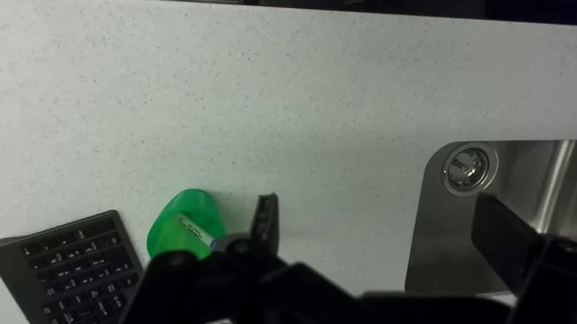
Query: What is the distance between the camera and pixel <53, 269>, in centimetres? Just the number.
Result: 43.7
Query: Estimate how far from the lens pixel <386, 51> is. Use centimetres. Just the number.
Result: 42.7
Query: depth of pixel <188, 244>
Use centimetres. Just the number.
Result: 38.9
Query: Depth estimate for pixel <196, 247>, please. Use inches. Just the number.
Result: 15.4
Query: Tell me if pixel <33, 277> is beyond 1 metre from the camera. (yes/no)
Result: No.
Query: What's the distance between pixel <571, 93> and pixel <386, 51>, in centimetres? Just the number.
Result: 27.6
